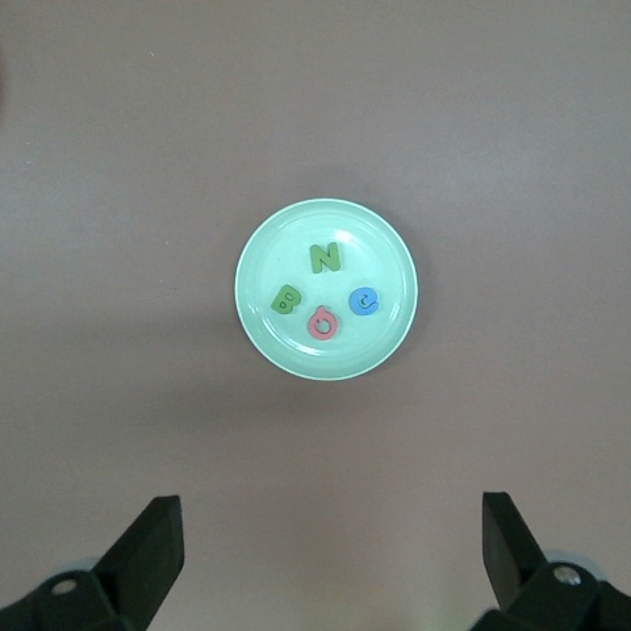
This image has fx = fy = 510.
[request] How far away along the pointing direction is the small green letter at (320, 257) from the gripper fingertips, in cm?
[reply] Approximately 41.4 cm.
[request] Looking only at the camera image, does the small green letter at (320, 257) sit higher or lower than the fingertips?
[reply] In the camera image, the small green letter at (320, 257) appears higher than the fingertips.
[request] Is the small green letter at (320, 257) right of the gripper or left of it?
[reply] Left, judging by the image.
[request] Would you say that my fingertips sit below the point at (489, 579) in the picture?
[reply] No.
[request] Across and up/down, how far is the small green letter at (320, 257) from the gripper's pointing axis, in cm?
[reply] Move 3.6 cm to the left and 8.0 cm up.
